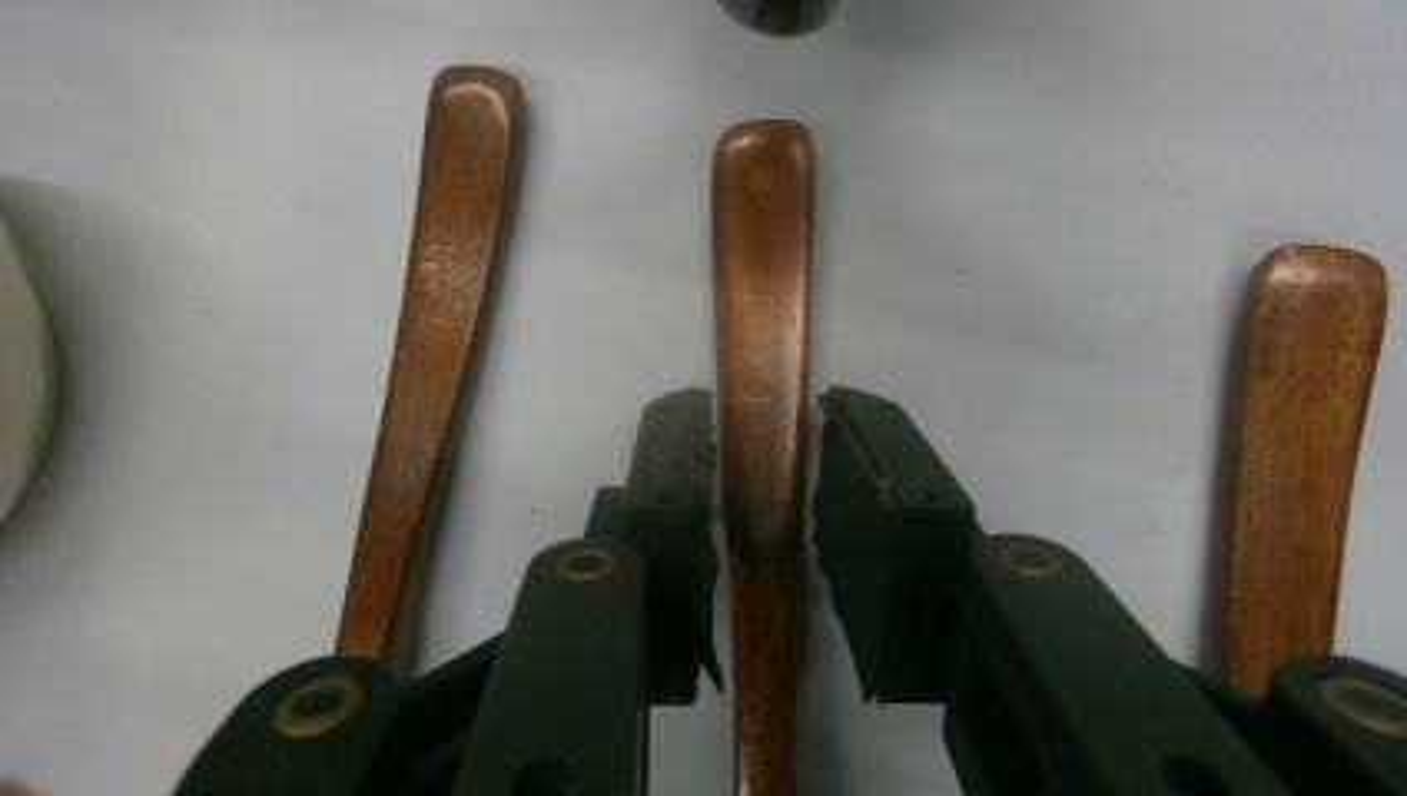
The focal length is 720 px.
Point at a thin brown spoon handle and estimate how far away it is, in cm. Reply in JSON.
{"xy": [476, 94], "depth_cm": 11.5}
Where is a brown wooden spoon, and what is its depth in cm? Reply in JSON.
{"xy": [1315, 296], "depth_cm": 9.8}
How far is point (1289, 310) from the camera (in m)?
0.099
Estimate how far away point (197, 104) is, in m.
0.130
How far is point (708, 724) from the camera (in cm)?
11.1
